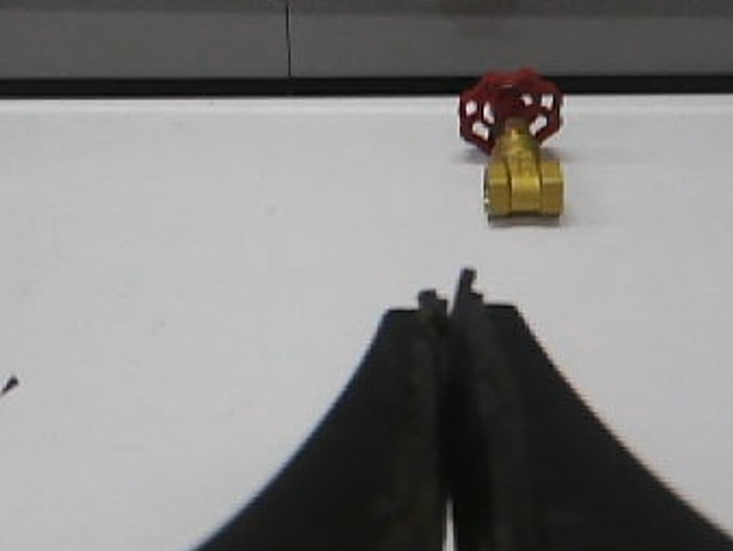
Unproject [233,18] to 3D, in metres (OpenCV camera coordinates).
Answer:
(-0.073, -0.139, 0.572)

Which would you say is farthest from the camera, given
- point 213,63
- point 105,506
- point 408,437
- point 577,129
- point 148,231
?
point 213,63

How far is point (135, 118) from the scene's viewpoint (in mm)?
574

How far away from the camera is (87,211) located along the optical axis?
500 mm

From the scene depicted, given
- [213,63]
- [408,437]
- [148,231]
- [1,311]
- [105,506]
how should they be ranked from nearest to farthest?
[408,437] < [105,506] < [1,311] < [148,231] < [213,63]

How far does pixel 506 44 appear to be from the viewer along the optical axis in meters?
0.582

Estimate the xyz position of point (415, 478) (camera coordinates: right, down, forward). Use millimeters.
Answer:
(4, 16, 87)

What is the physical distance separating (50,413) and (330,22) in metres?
0.275

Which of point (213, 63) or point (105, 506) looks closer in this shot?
point (105, 506)

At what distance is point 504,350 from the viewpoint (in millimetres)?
110

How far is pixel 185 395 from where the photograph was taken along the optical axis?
39.8cm

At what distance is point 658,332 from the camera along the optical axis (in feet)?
1.373

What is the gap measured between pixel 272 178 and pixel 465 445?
42.0 centimetres

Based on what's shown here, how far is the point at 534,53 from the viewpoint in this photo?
23.01 inches

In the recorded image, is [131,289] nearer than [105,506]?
No

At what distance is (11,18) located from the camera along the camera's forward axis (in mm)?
571

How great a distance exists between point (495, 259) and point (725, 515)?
155mm

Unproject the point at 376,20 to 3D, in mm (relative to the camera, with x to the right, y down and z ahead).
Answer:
(5, -140, 575)

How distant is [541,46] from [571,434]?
1.693 ft

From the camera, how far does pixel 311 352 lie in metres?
0.416

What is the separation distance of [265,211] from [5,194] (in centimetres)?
12.3

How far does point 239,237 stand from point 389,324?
366 mm
